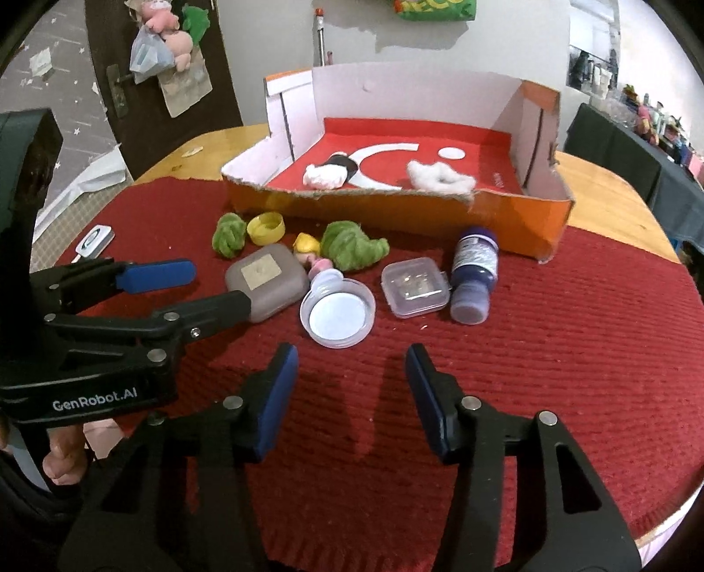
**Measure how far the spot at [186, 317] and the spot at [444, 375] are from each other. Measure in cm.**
Around 11 cm

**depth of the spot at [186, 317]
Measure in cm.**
Around 10 cm

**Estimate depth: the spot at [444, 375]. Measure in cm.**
Around 9 cm

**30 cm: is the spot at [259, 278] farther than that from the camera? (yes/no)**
No

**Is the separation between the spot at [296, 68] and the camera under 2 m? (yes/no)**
Yes

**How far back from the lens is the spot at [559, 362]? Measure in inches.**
Around 5 in

